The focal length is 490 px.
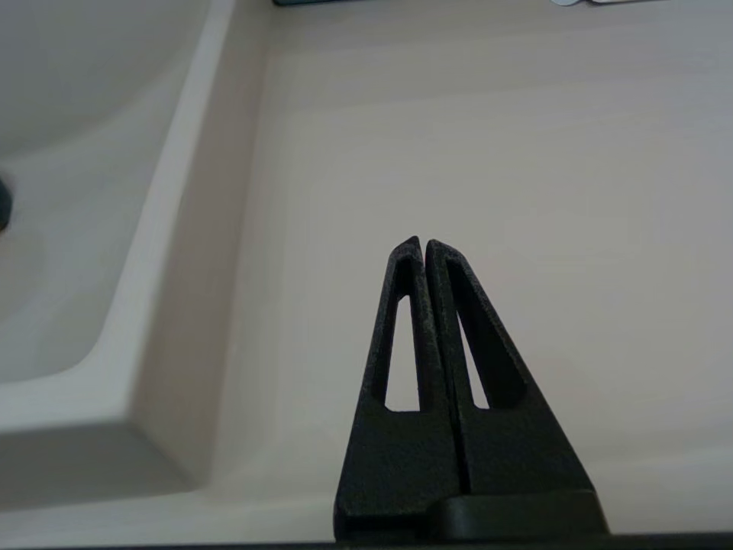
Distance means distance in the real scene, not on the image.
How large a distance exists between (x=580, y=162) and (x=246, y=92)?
0.671 ft

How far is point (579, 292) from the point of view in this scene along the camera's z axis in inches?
8.66

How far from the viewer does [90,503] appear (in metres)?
0.191

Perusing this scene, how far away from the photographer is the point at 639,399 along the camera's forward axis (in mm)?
186

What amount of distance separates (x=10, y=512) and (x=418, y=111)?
28.8cm

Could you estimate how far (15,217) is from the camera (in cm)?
35.1

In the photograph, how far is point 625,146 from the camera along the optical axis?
277 mm

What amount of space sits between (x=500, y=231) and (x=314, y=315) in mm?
102

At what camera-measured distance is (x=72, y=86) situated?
1.256 feet

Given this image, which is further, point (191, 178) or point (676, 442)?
point (191, 178)

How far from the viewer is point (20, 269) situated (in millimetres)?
313

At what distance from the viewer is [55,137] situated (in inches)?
15.71

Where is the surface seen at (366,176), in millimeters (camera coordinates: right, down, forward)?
(1, -56, 284)

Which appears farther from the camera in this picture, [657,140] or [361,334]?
[657,140]

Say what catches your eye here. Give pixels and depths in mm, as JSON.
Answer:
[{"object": "basin", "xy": [54, 230], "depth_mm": 332}, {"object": "counter", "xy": [588, 153], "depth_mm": 277}]

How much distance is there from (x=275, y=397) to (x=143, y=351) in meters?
0.063

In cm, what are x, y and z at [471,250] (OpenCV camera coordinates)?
(5.2, -1.2, 24.3)
